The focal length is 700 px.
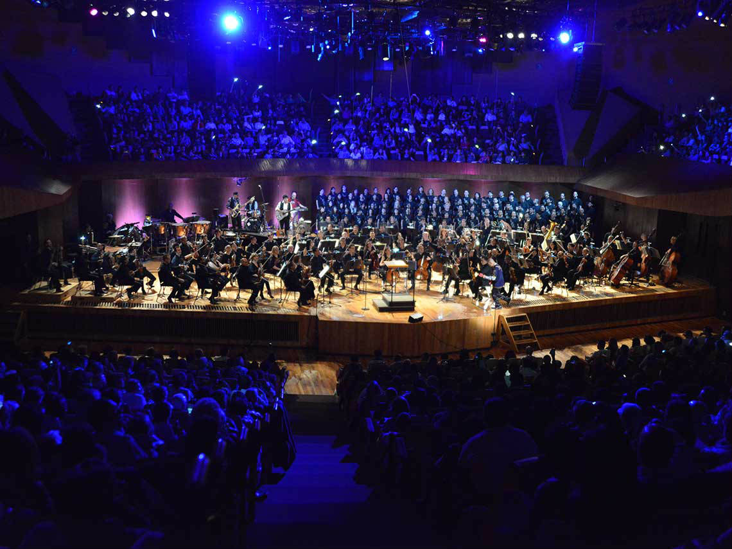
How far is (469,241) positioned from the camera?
55.5ft

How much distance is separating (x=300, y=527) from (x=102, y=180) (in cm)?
1848

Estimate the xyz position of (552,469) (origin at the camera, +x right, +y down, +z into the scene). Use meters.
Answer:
(0.89, 0.93, 3.33)

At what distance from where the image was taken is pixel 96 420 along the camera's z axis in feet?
14.6

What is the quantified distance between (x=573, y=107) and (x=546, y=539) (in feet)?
73.5

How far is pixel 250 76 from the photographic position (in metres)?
26.0

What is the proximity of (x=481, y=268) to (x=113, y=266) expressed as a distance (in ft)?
25.3

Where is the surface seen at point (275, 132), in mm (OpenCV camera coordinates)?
(-2900, -4572, 22406)

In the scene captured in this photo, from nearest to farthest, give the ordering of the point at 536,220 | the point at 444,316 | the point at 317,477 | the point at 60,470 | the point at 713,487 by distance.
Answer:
the point at 713,487 → the point at 60,470 → the point at 317,477 → the point at 444,316 → the point at 536,220

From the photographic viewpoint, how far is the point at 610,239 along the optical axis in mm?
17578

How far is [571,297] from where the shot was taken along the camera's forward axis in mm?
15484

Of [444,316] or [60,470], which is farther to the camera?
[444,316]

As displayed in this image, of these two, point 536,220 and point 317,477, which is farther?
point 536,220

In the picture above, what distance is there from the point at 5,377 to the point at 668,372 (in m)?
6.79

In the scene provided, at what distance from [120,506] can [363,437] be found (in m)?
4.75

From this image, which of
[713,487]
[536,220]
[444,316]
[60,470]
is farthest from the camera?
[536,220]

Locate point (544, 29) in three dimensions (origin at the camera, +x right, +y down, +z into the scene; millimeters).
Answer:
(5320, -7295, 20812)

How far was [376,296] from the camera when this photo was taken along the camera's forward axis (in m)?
15.4

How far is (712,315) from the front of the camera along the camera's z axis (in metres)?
16.7

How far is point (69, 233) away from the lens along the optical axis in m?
18.9

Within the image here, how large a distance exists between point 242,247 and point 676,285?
10.4 meters

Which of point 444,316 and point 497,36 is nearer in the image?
point 444,316

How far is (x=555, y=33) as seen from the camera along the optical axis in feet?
69.0
